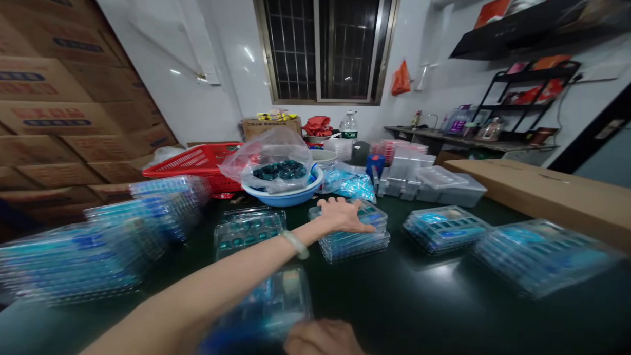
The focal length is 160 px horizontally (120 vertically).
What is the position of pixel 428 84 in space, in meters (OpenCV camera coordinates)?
(1.329, -1.461, 1.746)

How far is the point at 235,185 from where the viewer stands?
71.4 cm

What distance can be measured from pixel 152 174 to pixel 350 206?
66.1 cm

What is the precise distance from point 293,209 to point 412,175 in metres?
0.474

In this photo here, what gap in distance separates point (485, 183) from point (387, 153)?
0.424 meters

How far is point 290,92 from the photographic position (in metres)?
2.061

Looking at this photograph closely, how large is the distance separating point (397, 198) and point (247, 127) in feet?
3.889

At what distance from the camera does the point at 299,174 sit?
552 millimetres

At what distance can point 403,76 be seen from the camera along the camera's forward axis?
1793 mm

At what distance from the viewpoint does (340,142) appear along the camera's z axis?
0.972m

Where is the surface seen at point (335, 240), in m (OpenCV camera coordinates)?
(0.041, 0.164, 0.322)

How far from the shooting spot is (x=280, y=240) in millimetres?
231

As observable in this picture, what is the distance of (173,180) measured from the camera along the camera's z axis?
515mm

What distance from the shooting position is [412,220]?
15.94 inches

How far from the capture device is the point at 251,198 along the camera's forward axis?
0.644 meters

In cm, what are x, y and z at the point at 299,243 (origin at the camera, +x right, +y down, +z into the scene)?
(-2.2, 12.5, 23.9)

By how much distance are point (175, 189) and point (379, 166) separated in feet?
2.352
